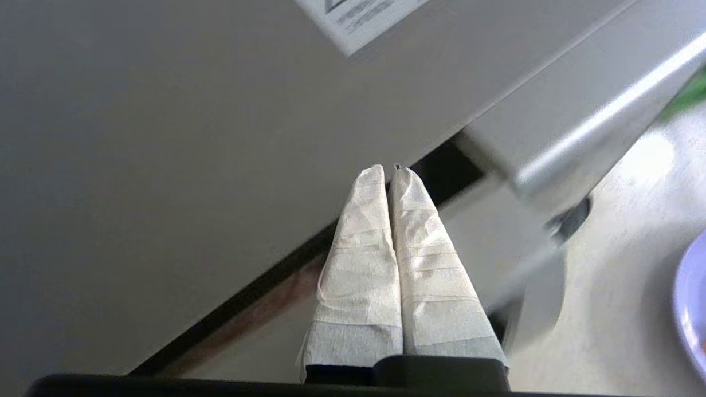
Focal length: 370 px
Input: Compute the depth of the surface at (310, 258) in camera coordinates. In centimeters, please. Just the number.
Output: 12.5
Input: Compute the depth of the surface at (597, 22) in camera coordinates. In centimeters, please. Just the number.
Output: 12.9
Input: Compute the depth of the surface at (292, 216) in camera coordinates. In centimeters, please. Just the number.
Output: 13.2
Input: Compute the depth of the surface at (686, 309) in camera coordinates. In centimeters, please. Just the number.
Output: 32.2
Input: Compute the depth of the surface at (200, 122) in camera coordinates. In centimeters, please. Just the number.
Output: 15.5
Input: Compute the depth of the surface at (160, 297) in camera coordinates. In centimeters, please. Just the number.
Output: 12.6
